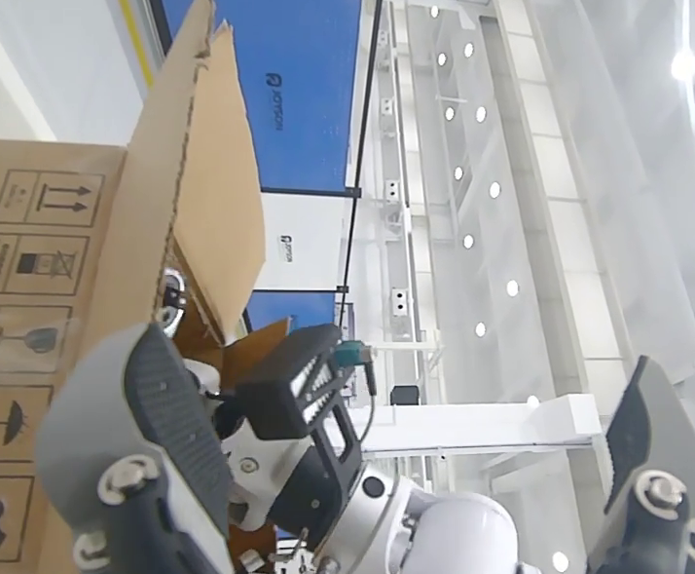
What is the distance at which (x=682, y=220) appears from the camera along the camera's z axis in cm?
409.9

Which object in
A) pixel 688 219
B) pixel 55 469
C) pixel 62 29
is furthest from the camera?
pixel 688 219

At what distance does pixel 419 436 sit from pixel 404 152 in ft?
15.843

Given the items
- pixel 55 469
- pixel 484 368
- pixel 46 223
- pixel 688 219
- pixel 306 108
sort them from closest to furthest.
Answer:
1. pixel 55 469
2. pixel 46 223
3. pixel 306 108
4. pixel 688 219
5. pixel 484 368

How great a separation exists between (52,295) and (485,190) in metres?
6.941

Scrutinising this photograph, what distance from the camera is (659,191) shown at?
4389 mm

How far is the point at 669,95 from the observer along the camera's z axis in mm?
4265

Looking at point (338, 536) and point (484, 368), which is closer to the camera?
point (338, 536)

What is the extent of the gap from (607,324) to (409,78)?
5.416 m

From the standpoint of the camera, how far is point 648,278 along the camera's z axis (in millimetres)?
4365

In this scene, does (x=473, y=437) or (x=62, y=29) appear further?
(x=473, y=437)

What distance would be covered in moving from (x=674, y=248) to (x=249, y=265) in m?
4.881

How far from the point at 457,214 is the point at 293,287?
3.823m

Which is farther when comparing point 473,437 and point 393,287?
point 393,287

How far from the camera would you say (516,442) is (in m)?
4.585

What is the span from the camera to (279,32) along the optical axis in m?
2.372

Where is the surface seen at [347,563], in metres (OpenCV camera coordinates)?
(-0.001, 0.170, 0.270)

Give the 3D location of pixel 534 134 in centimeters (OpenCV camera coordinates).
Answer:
(226.6, -184.9, 561.2)

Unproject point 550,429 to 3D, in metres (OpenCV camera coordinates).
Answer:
(2.113, 1.475, 4.539)

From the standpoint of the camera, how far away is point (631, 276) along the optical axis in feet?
15.045

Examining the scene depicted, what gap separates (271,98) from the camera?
269.4cm

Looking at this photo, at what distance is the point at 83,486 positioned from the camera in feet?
0.274

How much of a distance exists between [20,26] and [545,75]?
601.4cm
